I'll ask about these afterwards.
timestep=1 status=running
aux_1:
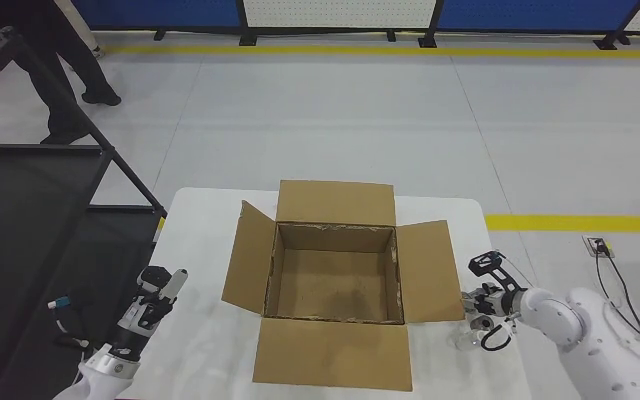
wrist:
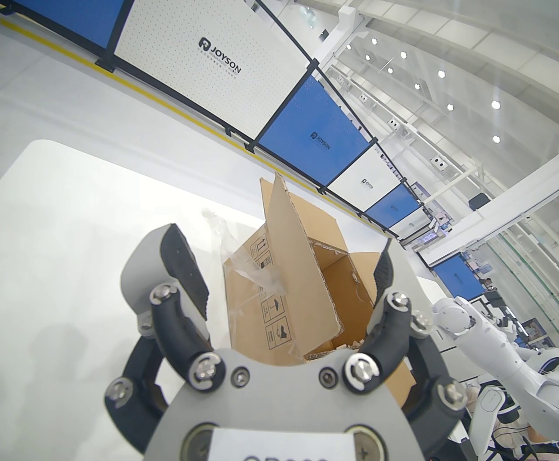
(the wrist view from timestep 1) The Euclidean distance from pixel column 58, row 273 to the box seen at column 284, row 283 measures 1.0 ft.
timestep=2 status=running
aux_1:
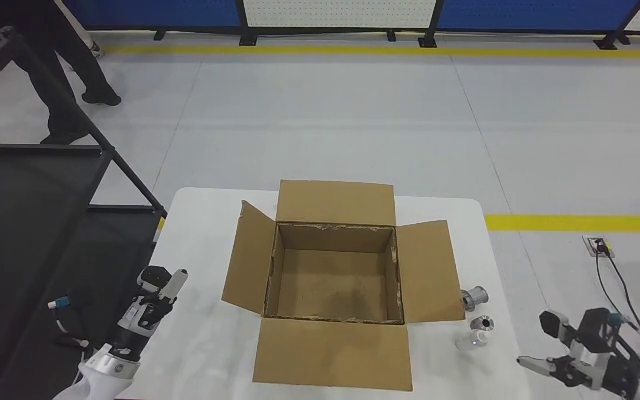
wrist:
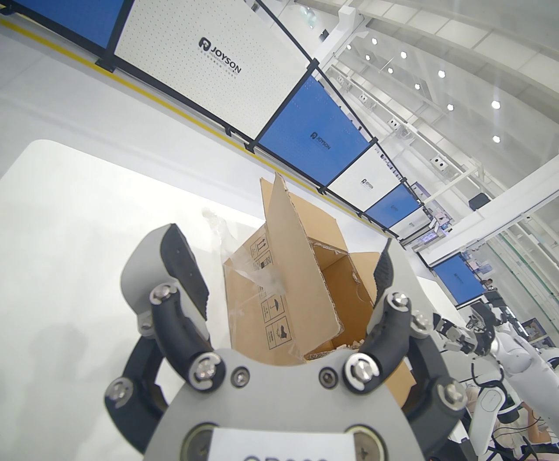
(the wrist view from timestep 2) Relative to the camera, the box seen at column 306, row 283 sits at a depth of 0.8 ft.
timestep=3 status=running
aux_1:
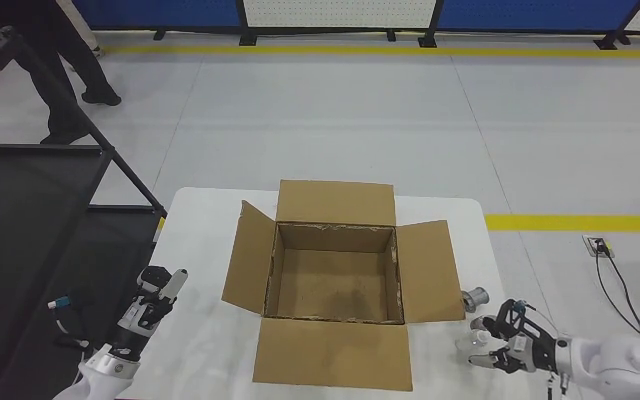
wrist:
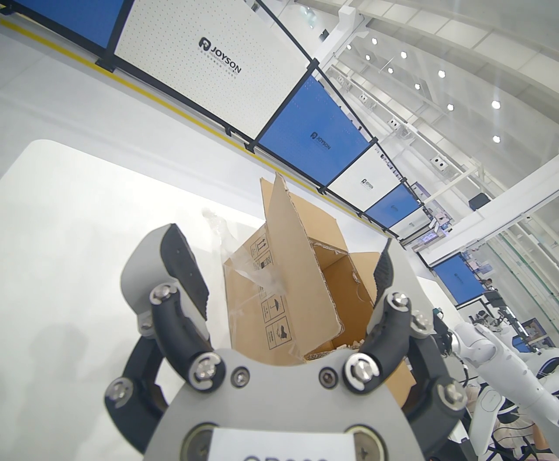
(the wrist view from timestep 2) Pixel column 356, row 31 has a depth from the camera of 17.0 ft.
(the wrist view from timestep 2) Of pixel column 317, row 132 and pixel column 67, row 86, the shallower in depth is pixel column 67, row 86.
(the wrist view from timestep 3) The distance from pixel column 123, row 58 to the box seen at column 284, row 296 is 8.0 ft.
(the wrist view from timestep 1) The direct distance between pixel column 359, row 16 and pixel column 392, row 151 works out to 11.9 ft.
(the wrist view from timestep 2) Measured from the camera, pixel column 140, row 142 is 4.6 ft away.
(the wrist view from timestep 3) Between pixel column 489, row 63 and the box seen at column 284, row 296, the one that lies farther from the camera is pixel column 489, row 63.
